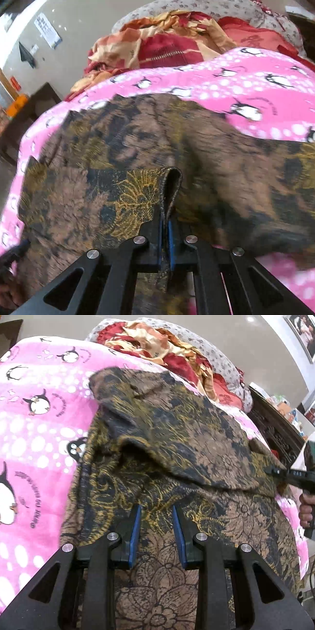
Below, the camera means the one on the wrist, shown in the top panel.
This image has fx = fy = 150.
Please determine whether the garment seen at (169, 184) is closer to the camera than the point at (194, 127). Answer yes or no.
Yes.
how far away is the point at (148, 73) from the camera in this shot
0.350 m.
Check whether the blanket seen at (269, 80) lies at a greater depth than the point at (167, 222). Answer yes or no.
Yes.
